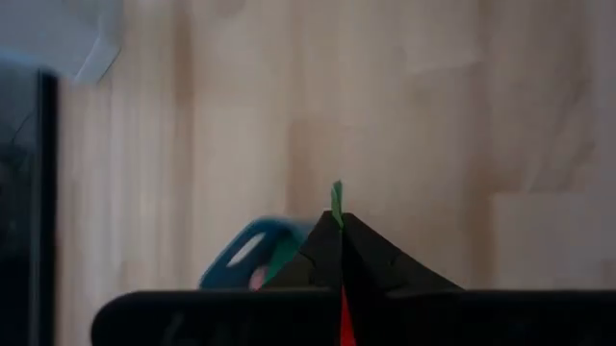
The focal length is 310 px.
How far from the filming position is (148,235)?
0.327 metres

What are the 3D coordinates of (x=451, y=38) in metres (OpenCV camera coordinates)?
(0.088, -0.085, 0.192)

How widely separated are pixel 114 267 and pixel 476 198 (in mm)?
378

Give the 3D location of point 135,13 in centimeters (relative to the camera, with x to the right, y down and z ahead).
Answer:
(-20.3, -18.8, 35.7)

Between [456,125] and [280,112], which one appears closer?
[456,125]

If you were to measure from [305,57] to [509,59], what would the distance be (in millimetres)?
137

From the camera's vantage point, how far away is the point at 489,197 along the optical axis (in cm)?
18.1

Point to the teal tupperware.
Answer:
(244, 259)

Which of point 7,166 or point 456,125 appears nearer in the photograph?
point 456,125

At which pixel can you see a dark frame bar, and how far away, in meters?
(47, 173), 0.431 meters

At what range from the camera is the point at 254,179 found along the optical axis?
0.858ft

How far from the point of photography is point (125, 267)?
0.344 metres

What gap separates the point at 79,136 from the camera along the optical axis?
40.4 cm

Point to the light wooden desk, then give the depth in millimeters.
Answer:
(434, 114), 196 millimeters

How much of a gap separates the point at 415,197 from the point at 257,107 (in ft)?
0.484

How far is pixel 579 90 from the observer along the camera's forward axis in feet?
0.533

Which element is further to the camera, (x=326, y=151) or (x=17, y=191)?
(x=17, y=191)

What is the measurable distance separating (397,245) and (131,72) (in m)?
0.346

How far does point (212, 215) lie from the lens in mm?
283

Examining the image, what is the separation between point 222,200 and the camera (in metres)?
0.278
